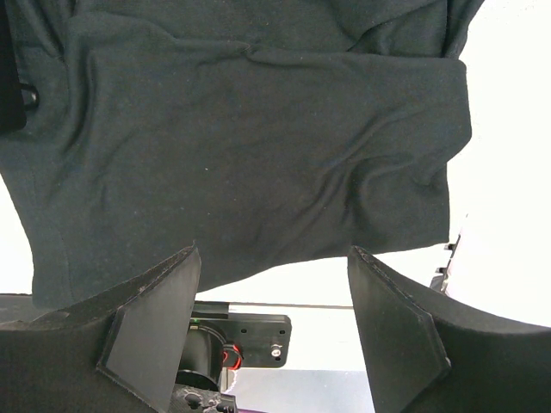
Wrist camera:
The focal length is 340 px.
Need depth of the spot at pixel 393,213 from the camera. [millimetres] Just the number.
255
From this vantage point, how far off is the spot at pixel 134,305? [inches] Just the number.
3.3
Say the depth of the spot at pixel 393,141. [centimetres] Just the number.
24.2
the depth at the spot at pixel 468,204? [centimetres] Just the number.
30.4
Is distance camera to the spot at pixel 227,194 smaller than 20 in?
yes
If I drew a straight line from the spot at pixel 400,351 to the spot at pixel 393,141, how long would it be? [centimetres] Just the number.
18.5
